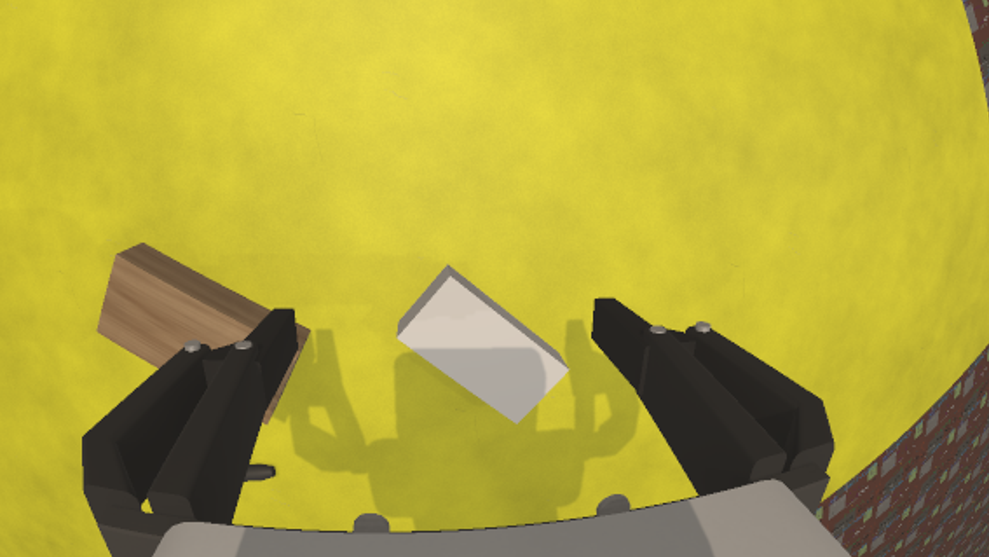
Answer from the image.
[INFO] lateral correction for the block at (x=480, y=346): Right
[INFO] lateral correction for the block at (x=177, y=311): Left
[INFO] lateral correction for the spot at pixel (x=632, y=440): Right
[INFO] lateral correction for the spot at pixel (x=890, y=196): Right
[INFO] lateral correction for the spot at pixel (x=337, y=316): Left
[INFO] gripper line to the spot at pixel (x=632, y=440), vertical (wrist cam): Down: 8.8cm
